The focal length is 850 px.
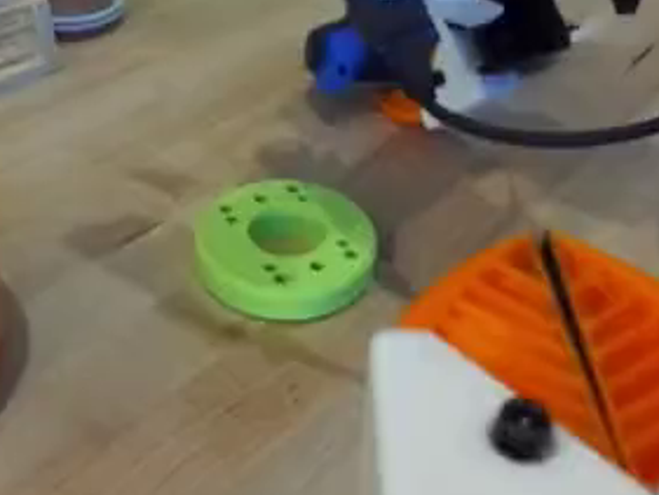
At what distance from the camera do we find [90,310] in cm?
39.2

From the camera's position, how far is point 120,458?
1.093ft

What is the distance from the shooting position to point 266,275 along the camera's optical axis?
0.389 metres

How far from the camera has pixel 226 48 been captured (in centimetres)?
59.1

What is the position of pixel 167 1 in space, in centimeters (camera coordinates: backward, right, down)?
(-64.4, -12.3, -18.7)

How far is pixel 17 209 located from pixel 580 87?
37.4 centimetres

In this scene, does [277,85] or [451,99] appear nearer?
[451,99]

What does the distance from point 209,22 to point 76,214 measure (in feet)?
0.769

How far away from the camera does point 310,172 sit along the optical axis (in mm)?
486

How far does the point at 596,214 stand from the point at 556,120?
0.098m

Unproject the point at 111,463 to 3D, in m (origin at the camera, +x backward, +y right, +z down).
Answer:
(-0.331, -0.084, 0.083)

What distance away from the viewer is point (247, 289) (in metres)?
0.386

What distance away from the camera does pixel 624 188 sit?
0.495 metres

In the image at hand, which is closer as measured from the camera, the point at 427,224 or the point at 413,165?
the point at 427,224

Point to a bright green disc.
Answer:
(284, 249)

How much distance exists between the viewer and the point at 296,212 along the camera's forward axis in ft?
1.407

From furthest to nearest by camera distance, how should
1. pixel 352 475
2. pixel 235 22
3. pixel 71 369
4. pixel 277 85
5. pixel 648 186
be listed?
pixel 235 22 → pixel 277 85 → pixel 648 186 → pixel 71 369 → pixel 352 475

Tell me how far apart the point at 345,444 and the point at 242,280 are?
0.090m
